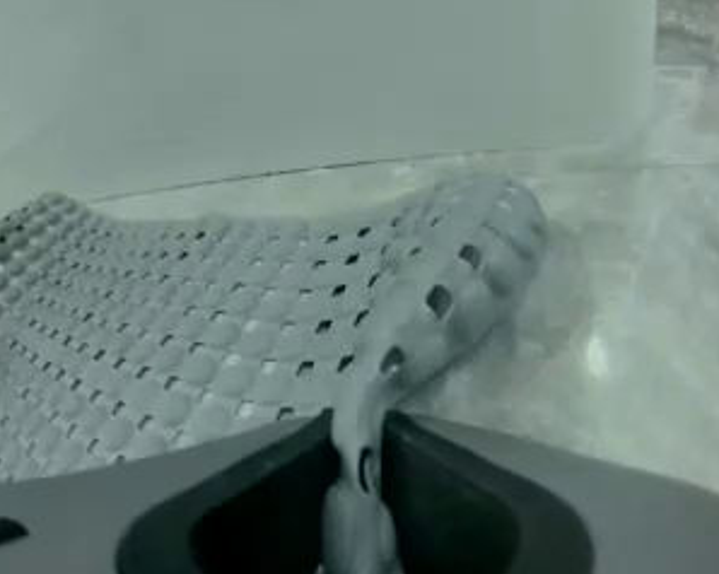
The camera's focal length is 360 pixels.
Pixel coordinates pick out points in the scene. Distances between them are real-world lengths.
**Question:** Find the distance between point [351, 6] and point [662, 170]. Tell me briefly.
**Answer:** Straight-line distance, point [351, 6] to point [662, 170]: 31.4 cm.

**Question:** Find the distance between point [112, 131] and point [346, 104]. Tell me briefly.
**Answer:** Straight-line distance, point [112, 131] to point [346, 104]: 34.8 cm.

**Question:** Find the distance between point [519, 136] and point [500, 95]. Tell me briefly.
**Answer:** Straight-line distance, point [519, 136] to point [500, 95]: 4.5 cm.

**Question:** Find the distance between point [519, 136] and the camera. Use a full sentence.
**Answer:** Point [519, 136] appears at a camera distance of 31.6 cm.

**Question:** Range to point [112, 131]? Use a full sentence.
**Answer:** The depth at point [112, 131] is 42.3 cm.

